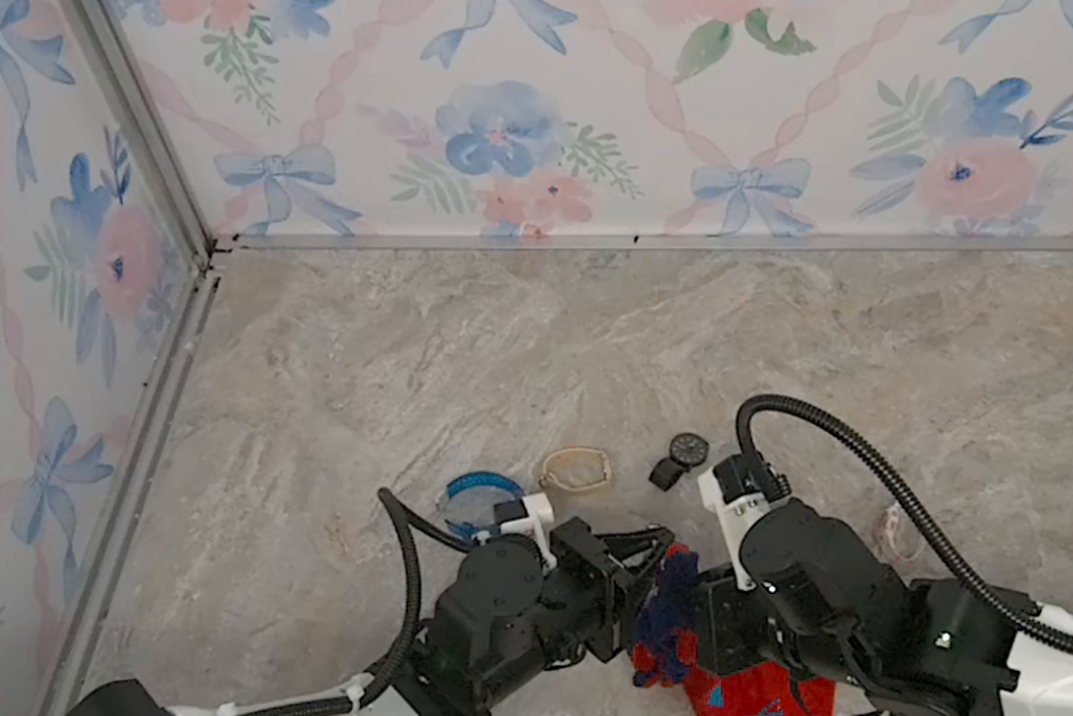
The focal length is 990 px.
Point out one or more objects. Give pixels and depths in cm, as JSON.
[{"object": "blue strap watch", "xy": [472, 505], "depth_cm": 100.7}]
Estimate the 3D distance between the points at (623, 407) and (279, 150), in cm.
50.7
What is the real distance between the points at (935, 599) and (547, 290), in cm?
69.2
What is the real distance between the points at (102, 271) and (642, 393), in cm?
60.1
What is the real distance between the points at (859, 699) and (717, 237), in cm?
60.4
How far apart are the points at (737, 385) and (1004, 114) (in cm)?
43.6
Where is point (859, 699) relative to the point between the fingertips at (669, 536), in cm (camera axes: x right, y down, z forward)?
17.3, 15.8, 6.5
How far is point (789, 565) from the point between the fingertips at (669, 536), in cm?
24.7
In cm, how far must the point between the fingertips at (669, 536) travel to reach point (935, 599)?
27.0
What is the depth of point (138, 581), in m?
0.95
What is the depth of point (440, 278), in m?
1.21
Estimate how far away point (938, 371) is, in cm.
111.8
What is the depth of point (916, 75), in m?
1.09
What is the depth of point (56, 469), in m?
0.97
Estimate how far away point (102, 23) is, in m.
1.01
